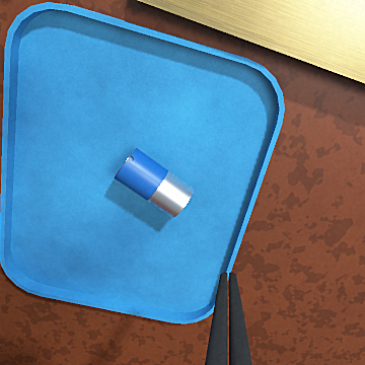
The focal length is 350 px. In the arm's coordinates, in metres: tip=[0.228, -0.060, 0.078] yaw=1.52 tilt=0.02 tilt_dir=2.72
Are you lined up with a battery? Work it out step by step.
Battery: pixel (154, 184)
Where the gripper would land: (226, 182)
Offset right in the picture ≈ -0.049 m
Offset up in the picture ≈ 0.010 m
Picture right, in the arm's axes = (cos(yaw), sin(yaw)) = (cos(1.52), sin(1.52)) = (0.051, 0.999)
Picture up, in the arm's axes = (-sin(yaw), cos(yaw)) = (-0.999, 0.051)
Move = offset right · picture right + offset up · picture up = -0.049 · (0.051, 0.999) + 0.010 · (-0.999, 0.051) = (-0.012, -0.048) m
Goal = tip + move = (0.228, -0.060) + (-0.012, -0.048) = (0.216, -0.108) m
Length of the move = √((-0.012)² + (-0.048)²) = 0.049 m
Lined up (within 0.02 m)? 0.049 ≥ 0.02, so no
